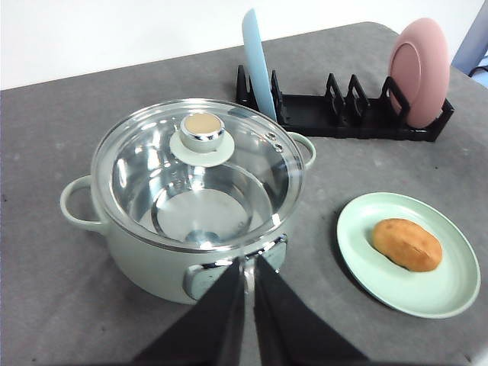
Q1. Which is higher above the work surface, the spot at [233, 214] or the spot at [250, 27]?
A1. spot at [250, 27]

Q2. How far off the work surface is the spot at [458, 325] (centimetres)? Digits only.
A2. 0.0

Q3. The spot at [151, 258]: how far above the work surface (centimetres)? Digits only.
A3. 11.6

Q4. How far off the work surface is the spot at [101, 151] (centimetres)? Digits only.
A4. 14.2

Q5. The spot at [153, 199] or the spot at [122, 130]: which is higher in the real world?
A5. spot at [122, 130]

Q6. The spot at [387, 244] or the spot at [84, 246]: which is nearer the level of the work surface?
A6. spot at [84, 246]

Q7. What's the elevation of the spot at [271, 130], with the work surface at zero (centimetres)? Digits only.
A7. 13.6

